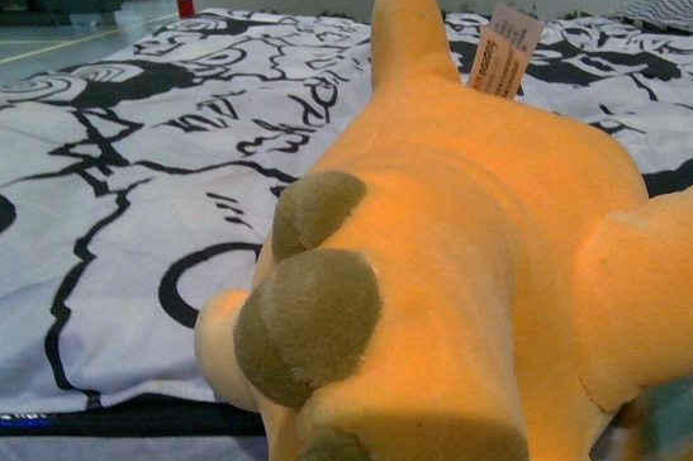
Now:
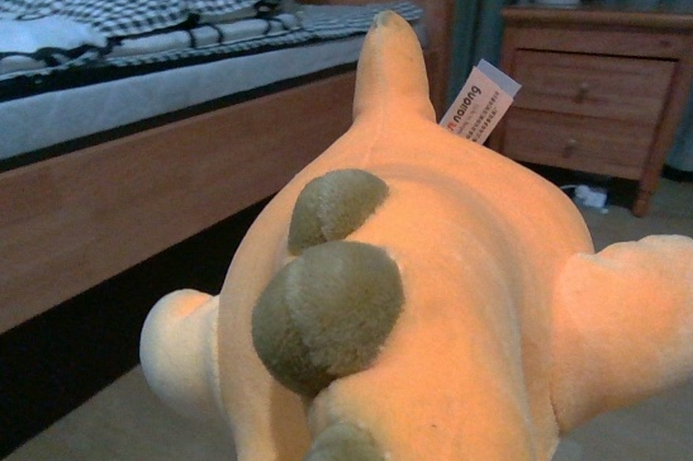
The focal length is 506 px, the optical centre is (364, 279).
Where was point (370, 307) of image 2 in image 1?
moved
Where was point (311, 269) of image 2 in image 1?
moved
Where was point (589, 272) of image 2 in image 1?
moved
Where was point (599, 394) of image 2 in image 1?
moved
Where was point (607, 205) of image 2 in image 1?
hidden
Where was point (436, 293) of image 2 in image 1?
moved
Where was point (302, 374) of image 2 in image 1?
on the gripper
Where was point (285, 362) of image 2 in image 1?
on the gripper
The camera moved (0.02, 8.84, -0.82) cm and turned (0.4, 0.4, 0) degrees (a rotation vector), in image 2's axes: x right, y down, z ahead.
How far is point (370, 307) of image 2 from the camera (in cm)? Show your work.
Same point in image 1: it moved, so can't triangulate
Estimated depth: about 6.6 cm
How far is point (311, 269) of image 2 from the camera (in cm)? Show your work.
Same point in image 1: it moved, so can't triangulate
Estimated depth: about 6.6 cm
